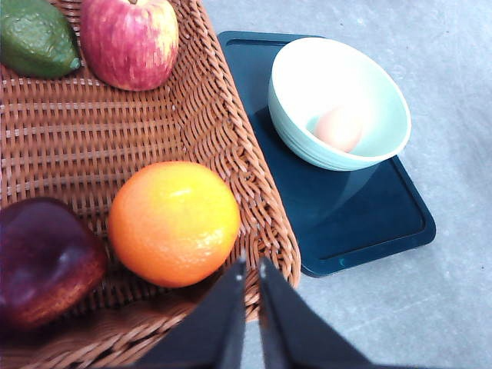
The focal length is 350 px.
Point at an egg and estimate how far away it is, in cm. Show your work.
Position in the image: (339, 127)
Opposite edges: (322, 116), (361, 136)
Apparent size = sqrt((361 - 322)^2 + (136 - 116)^2) = 44 px
Actual size: about 4.3 cm
Distance = focal length * actual size / apparent size = 350 * 4.3 / 44 = 34.2 cm
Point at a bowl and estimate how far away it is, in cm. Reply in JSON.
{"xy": [320, 74], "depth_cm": 35.6}
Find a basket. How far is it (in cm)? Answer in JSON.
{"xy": [78, 134], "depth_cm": 25.7}
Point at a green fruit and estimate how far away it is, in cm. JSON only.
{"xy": [38, 41], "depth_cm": 23.5}
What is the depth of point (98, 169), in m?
0.251
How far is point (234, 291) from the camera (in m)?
0.098
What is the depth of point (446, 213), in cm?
37.3
